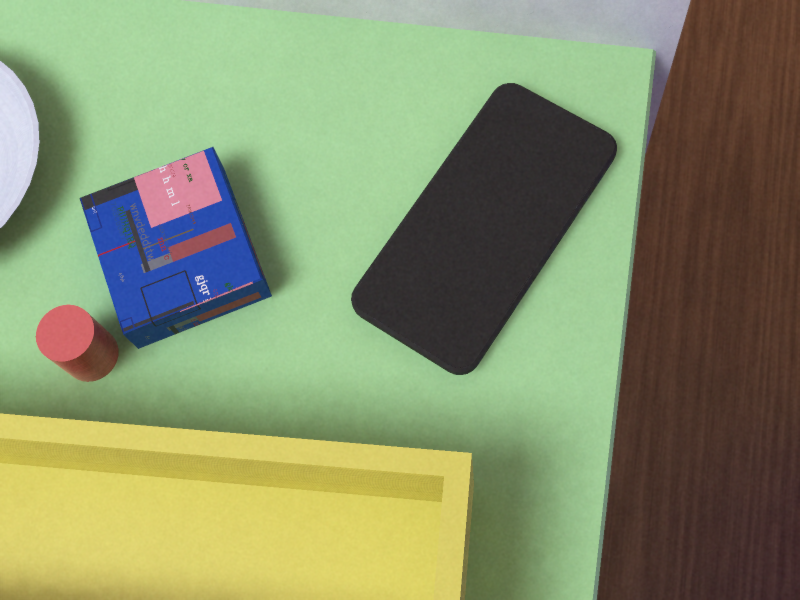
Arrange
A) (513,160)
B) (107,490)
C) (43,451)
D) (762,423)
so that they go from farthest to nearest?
1. (762,423)
2. (513,160)
3. (107,490)
4. (43,451)

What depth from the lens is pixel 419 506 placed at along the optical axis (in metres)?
0.535

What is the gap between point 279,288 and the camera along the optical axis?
22.83 inches

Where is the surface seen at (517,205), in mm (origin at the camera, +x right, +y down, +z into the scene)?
(60, -48, 576)

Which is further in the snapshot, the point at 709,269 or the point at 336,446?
the point at 709,269

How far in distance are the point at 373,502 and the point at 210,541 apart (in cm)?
8.0

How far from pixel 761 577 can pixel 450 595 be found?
810 mm

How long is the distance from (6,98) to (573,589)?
0.391 metres

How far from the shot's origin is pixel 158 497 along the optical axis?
546 millimetres

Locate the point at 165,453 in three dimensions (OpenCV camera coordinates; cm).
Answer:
(-10.0, 6.6, 48.2)

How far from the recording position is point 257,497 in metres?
0.542

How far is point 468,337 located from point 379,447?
0.102 metres

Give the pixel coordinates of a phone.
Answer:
(484,228)

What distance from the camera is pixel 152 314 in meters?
0.552

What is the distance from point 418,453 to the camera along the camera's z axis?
0.471 metres

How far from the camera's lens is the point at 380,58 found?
0.619 meters

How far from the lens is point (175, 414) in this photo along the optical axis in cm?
56.2

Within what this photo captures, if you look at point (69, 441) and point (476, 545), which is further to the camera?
point (476, 545)
